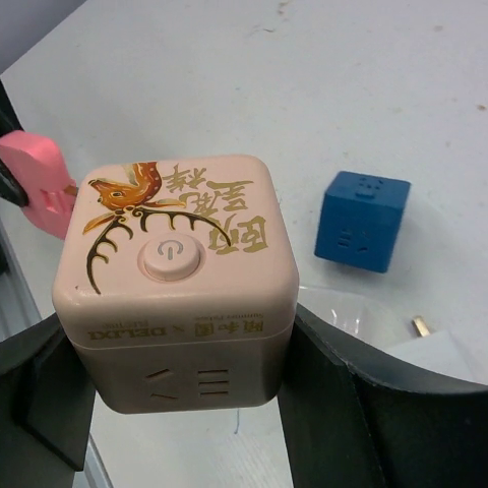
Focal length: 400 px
Q1. In the camera's view, which way would the pink socket block at pixel <32, 157> need to slide to line up with the blue plug: left or right?
A. right B. left
A1. A. right

Q2. If the blue plug got shoved away from the pink socket block at pixel <32, 157>, would it move to the right from the camera's view?
A. yes B. no
A2. A. yes

